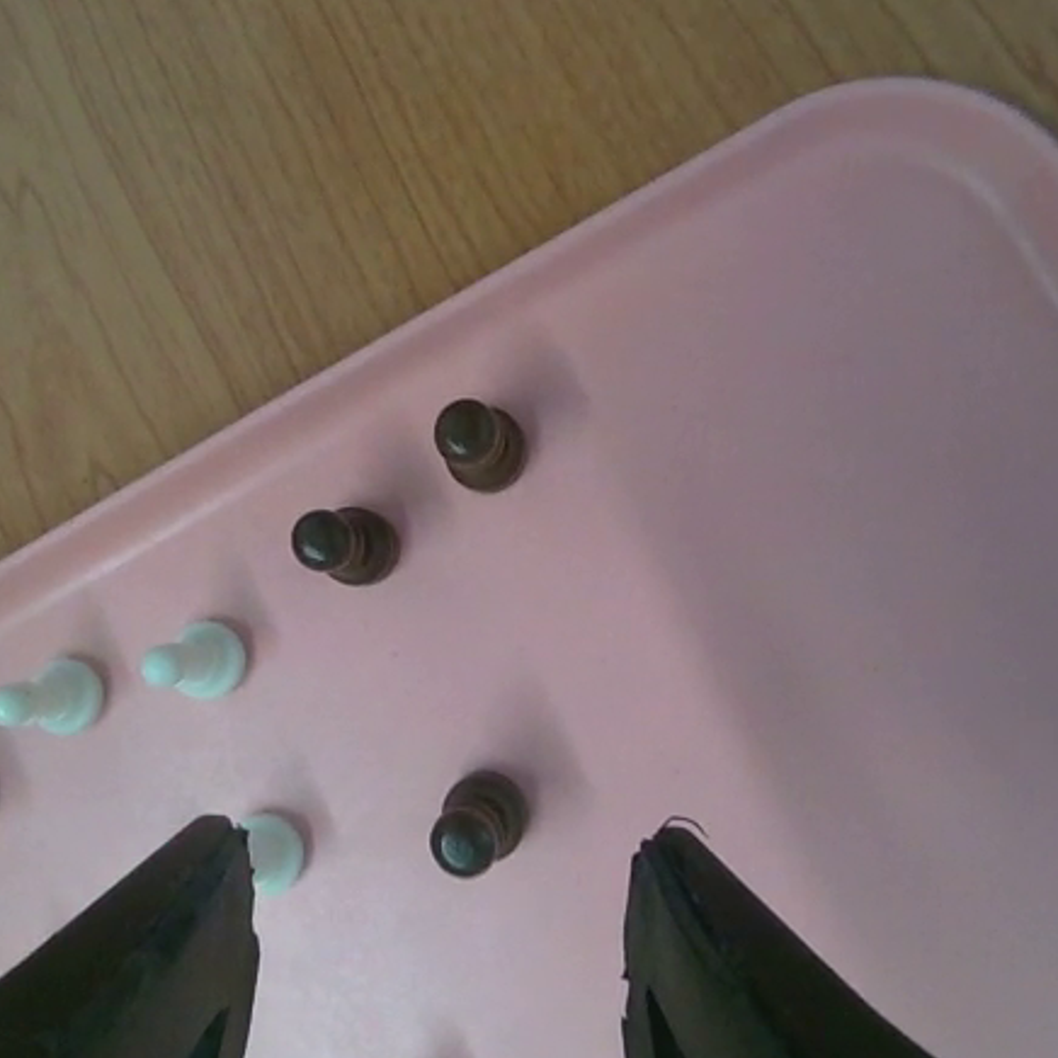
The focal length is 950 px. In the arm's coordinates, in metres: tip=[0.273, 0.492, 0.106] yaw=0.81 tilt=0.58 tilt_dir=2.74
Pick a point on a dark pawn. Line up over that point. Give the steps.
Dark pawn: at (481, 445)
Where the gripper would land: (556, 761)
Error right in the picture ≈ -0.009 m
Error up in the picture ≈ 0.055 m
Picture right, in the arm's axes = (cos(yaw), sin(yaw)) = (cos(0.81), sin(0.81)) = (0.689, 0.724)
Picture up, in the arm's axes = (-sin(yaw), cos(yaw)) = (-0.724, 0.689)
Move = error right * picture right + error up * picture up = -0.009 * (0.689, 0.724) + 0.055 * (-0.724, 0.689) = (-0.046, 0.031) m
New position = tip + move = (0.273, 0.492) + (-0.046, 0.031) = (0.227, 0.523) m
Length of the move = sqrt((-0.046)^2 + 0.031^2) = 0.055 m
Already lined up (within 0.02 m)? 0.055 >= 0.02, so no
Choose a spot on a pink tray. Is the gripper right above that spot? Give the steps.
Pink tray: at (838, 583)
Where the gripper would land: (556, 761)
Error right in the picture ≈ 0.050 m
Error up in the picture ≈ 0.033 m
Picture right, in the arm's axes = (cos(yaw), sin(yaw)) = (cos(0.81), sin(0.81)) = (0.689, 0.724)
Picture up, in the arm's axes = (-sin(yaw), cos(yaw)) = (-0.724, 0.689)
Move = error right * picture right + error up * picture up = 0.050 * (0.689, 0.724) + 0.033 * (-0.724, 0.689) = (0.011, 0.059) m
New position = tip + move = (0.273, 0.492) + (0.011, 0.059) = (0.284, 0.551) m
Length of the move = sqrt(0.011^2 + 0.059^2) = 0.060 m
Lined up (within 0.02 m)? 0.060 >= 0.02, so no
